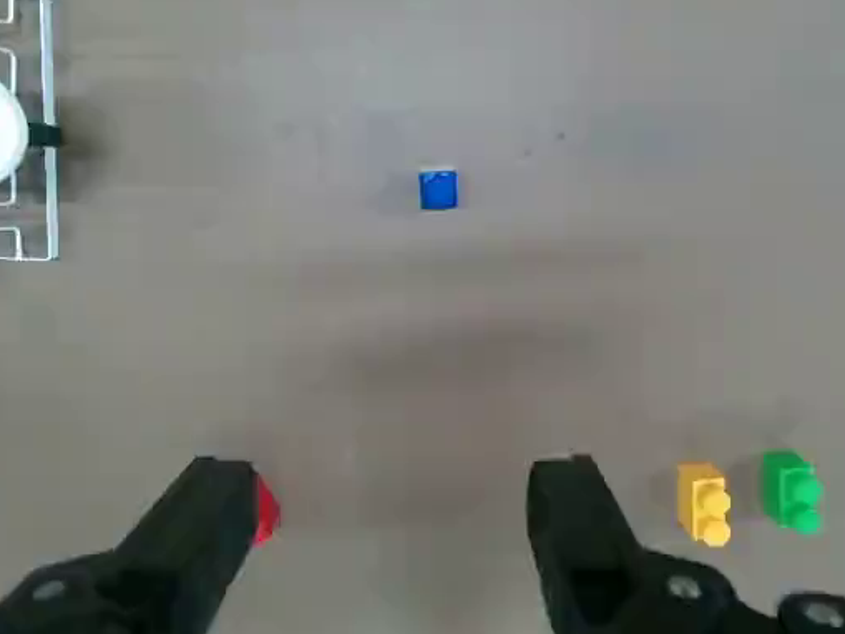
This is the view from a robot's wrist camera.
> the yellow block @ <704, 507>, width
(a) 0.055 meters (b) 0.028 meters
(a)
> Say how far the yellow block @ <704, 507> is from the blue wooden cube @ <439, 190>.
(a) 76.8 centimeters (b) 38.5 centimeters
(b)
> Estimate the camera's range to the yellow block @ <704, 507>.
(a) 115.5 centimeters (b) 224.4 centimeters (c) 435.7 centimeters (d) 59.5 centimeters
(d)
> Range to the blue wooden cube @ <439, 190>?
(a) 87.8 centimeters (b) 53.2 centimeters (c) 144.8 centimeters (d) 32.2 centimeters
(b)
